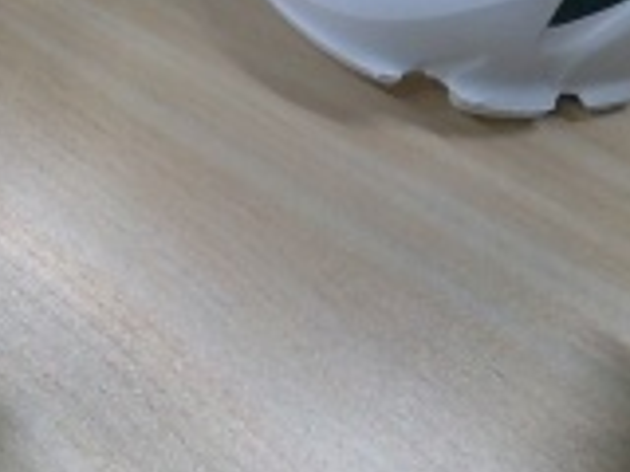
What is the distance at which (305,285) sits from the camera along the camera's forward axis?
0.11 meters

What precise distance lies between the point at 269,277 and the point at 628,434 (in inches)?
1.84

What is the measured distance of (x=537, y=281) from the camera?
11.3cm

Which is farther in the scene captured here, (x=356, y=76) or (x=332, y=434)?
(x=356, y=76)

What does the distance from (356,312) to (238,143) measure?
3.0cm

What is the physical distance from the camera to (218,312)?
0.353 feet

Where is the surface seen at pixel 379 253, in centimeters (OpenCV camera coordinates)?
(0.8, 0.2, 11.3)

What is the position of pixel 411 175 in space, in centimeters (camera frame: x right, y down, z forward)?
(1.3, -0.8, 11.9)

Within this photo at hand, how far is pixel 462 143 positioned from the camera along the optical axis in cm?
12.3

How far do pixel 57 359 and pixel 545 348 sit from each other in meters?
0.06

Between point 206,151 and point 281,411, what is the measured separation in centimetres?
3.9

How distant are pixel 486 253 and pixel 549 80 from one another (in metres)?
0.03

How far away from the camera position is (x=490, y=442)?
0.335 ft

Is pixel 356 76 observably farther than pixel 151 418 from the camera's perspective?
Yes

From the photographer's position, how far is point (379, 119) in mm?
124

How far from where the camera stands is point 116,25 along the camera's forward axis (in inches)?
5.10

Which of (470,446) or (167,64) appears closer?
(470,446)

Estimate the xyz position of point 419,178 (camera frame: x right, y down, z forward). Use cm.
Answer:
(1.4, -0.8, 11.9)

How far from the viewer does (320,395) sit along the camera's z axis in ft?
0.34

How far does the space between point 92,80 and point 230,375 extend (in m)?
0.05

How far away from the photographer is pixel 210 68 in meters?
0.13
